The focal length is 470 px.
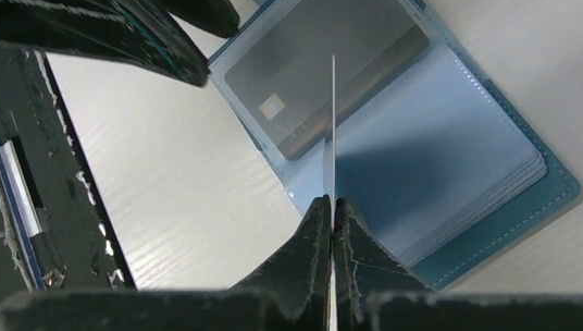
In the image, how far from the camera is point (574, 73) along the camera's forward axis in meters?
0.175

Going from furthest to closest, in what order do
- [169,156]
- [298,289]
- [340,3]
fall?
[169,156]
[340,3]
[298,289]

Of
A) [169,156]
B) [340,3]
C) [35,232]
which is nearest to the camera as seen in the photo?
[340,3]

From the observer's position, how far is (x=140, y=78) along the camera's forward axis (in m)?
0.282

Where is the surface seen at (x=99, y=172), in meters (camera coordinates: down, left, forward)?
(0.004, 0.113, 0.292)

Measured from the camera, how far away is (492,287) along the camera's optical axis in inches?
7.29

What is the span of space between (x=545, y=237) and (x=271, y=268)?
136mm

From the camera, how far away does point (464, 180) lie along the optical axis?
0.181 m

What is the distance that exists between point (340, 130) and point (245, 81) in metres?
0.056

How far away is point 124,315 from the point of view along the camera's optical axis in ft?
0.114

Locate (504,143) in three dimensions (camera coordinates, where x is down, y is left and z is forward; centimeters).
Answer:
(-0.9, -8.3, 17.5)

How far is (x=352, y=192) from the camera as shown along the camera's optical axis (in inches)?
7.99

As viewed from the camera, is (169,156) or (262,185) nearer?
(262,185)

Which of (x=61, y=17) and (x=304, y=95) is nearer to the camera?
(x=61, y=17)

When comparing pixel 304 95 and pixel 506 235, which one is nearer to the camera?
pixel 506 235

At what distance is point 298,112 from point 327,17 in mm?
47

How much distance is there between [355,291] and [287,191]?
151 mm

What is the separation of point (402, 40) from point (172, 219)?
15.4cm

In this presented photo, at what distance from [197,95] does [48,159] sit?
4.70 inches

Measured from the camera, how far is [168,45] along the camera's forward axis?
169mm

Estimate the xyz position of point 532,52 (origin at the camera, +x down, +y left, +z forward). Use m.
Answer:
(-0.046, -0.099, 0.183)

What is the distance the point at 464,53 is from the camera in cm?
19.3

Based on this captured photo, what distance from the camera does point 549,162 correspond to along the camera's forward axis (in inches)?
6.73
